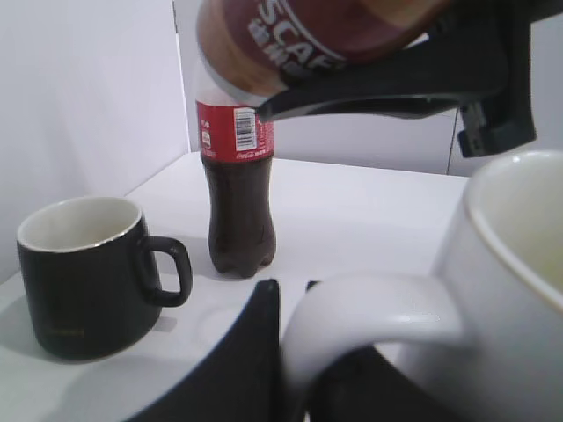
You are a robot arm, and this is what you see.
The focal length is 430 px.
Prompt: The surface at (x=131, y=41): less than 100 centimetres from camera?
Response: Yep.

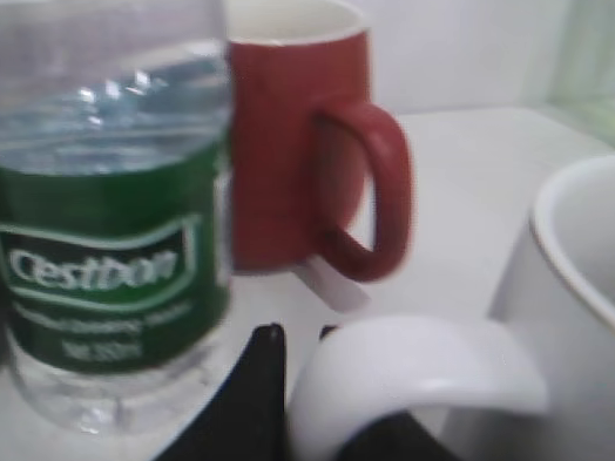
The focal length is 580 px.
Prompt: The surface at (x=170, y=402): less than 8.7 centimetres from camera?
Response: Nope.

